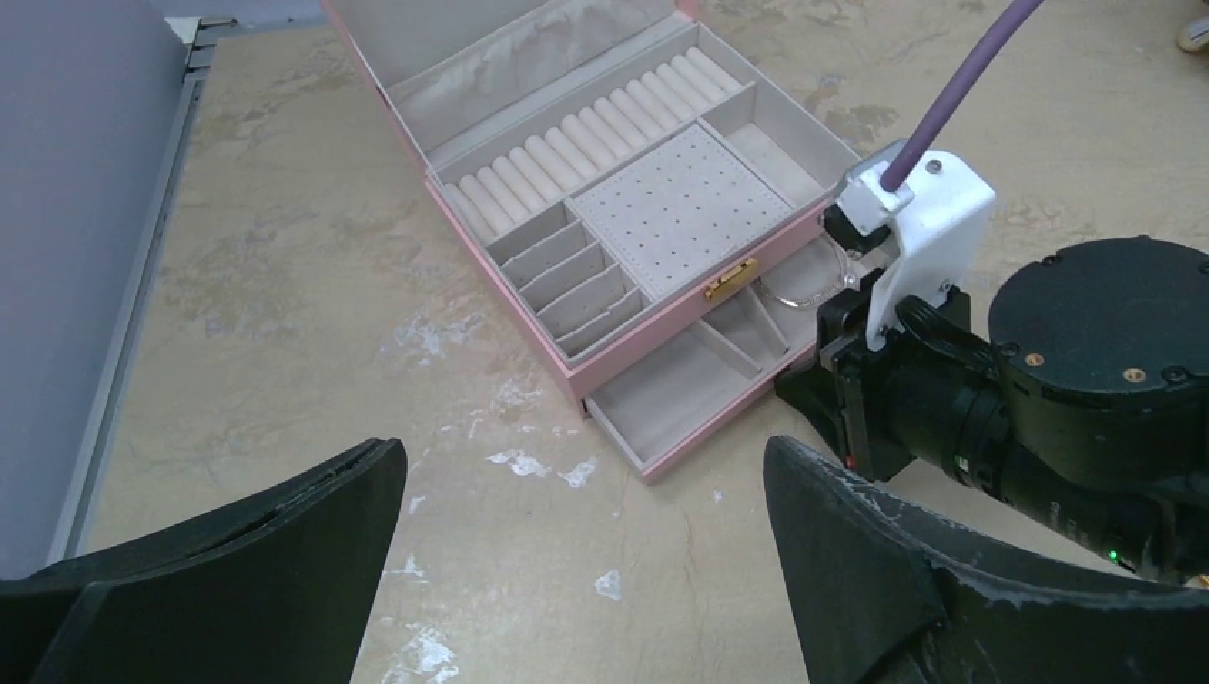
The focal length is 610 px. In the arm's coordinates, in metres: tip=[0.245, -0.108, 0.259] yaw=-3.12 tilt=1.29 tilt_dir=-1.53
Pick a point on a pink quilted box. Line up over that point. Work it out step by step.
Pink quilted box: at (628, 215)
Going straight down, the gripper lands at: (625, 569)
Offset right in the image ≈ 0.007 m
Offset up in the image ≈ 0.199 m
Image right, in the arm's axes = (cos(yaw), sin(yaw)) = (cos(-3.12), sin(-3.12)) = (-1.000, -0.022)
Image up, in the arm's axes = (-sin(yaw), cos(yaw)) = (0.022, -1.000)
Move = offset right · image right + offset up · image up = 0.007 · (-1.000, -0.022) + 0.199 · (0.022, -1.000) = (-0.003, -0.199) m
Goal = tip + move = (0.245, -0.108) + (-0.003, -0.199) = (0.242, -0.307) m
Length of the move = √((-0.003)² + (-0.199)²) = 0.199 m
Lined up before the move (within 0.02 m)? 0.199 ≥ 0.02, so no
